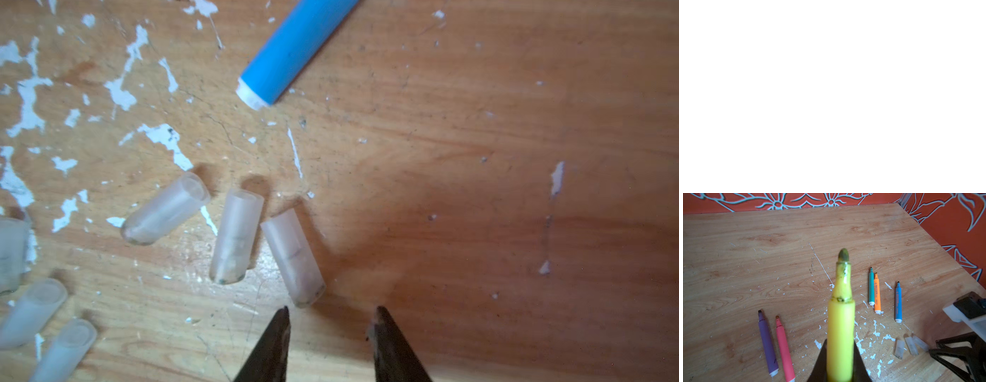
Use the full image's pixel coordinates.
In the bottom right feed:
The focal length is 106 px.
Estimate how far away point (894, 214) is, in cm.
54.9
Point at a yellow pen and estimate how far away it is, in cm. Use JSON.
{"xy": [840, 320], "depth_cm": 5.2}
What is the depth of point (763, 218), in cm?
38.2
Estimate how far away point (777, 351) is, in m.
0.214
